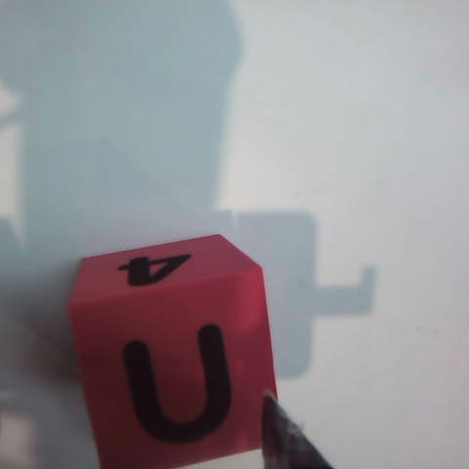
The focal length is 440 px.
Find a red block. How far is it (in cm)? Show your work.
Pixel: (169, 319)
Edges: (82, 371), (269, 337)
Span in the image = sqrt((269 - 82)**2 + (371 - 337)**2) = 190 px
True span ~ 5.0 cm
Distance = focal length * true span / span in the image = 440 * 5.0 / 190 = 11.6 cm
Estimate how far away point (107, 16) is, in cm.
14.9
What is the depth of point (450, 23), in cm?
15.8
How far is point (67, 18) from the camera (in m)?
0.149
